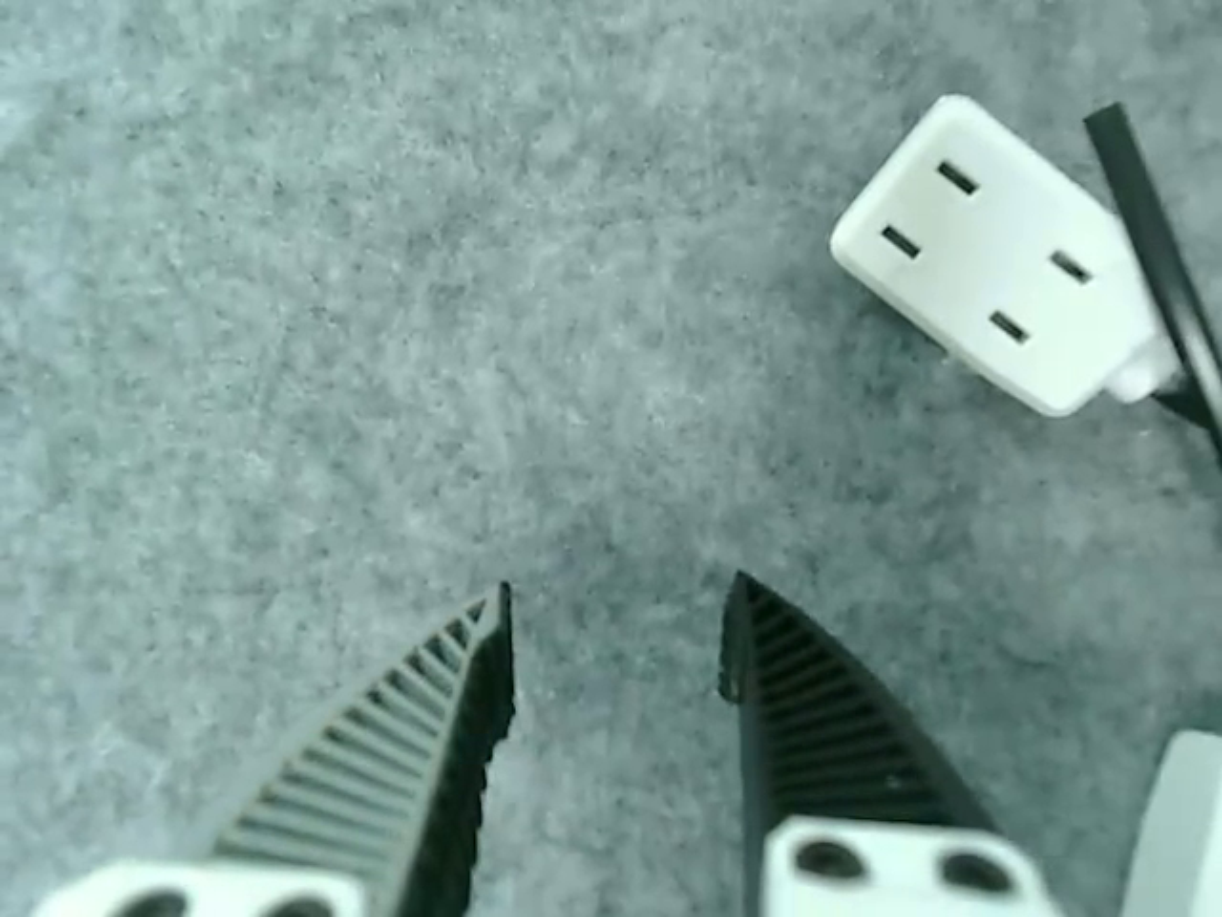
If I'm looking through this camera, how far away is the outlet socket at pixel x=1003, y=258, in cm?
The estimated depth of the outlet socket at pixel x=1003, y=258 from the camera is 13.2 cm.
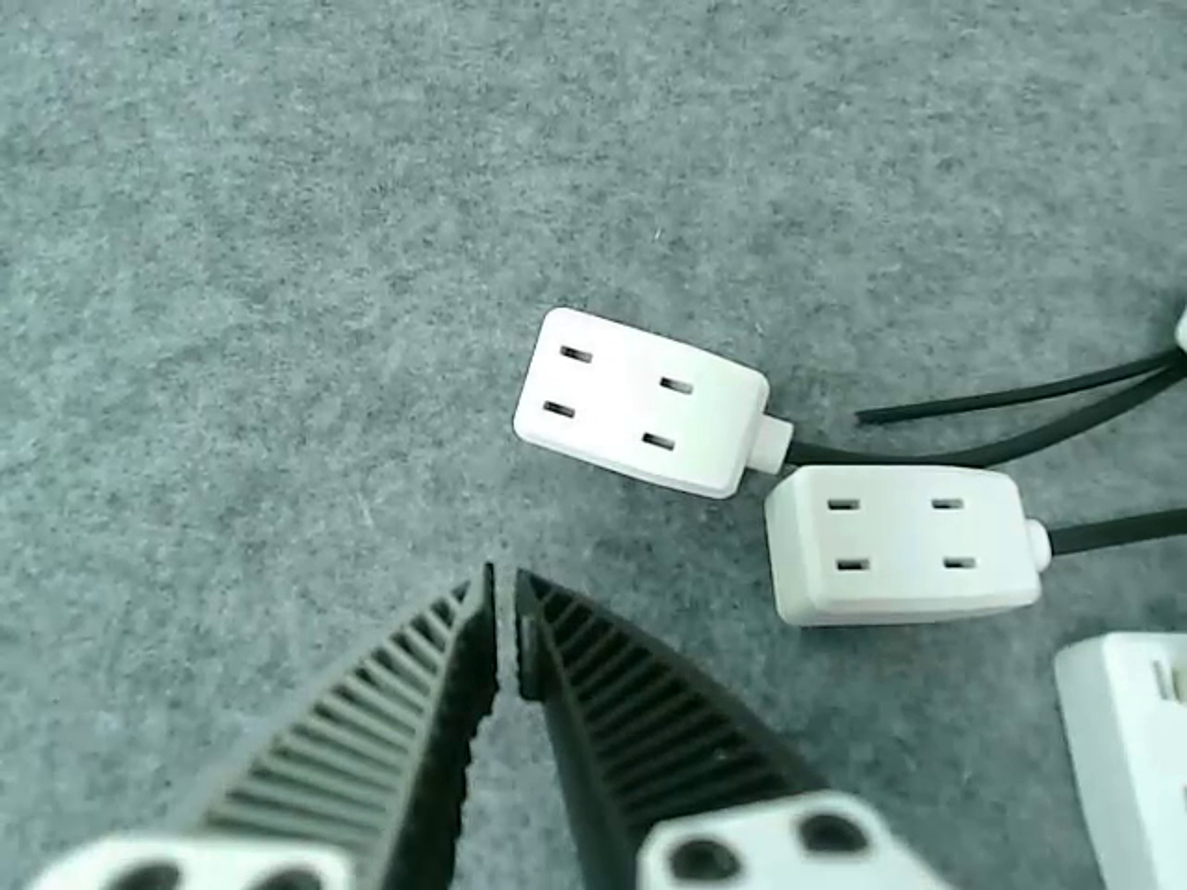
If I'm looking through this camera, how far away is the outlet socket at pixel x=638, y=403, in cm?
The estimated depth of the outlet socket at pixel x=638, y=403 from the camera is 17.1 cm.
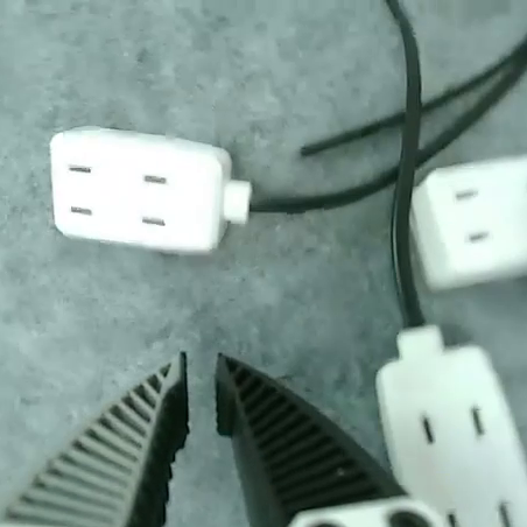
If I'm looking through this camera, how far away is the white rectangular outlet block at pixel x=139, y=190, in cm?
The estimated depth of the white rectangular outlet block at pixel x=139, y=190 from the camera is 14.8 cm.
